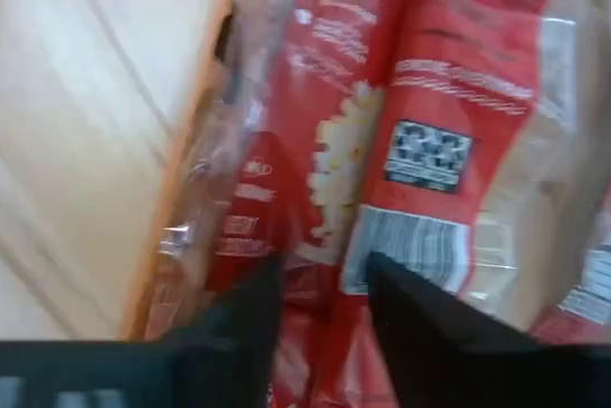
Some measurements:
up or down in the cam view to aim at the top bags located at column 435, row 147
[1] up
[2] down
[1] up
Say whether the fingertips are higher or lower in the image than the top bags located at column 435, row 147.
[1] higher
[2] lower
[2] lower
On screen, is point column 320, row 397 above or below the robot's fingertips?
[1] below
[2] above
[1] below
